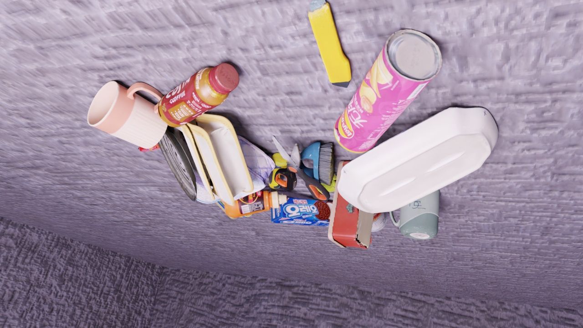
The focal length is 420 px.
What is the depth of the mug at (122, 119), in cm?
71.9
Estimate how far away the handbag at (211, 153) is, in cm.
77.4
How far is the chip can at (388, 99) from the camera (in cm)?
56.5
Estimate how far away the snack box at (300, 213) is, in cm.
108.2
